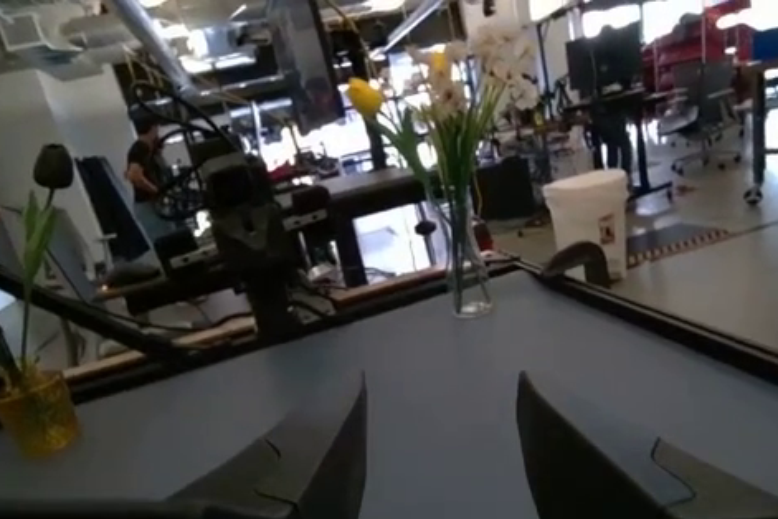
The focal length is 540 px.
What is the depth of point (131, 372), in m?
0.722
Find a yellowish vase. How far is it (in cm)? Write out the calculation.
Location: (33, 407)
Edge pixels: (21, 383), (60, 450)
Size in the image = √((60 − 21)² + (450 − 383)²) = 78 px
Physical size ≈ 8.3 cm
Distance from the camera = focal length × physical size ÷ size in the image = 540 × 8.3 ÷ 78 = 57.5 cm
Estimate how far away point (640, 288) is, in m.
2.927
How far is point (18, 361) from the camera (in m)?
0.580
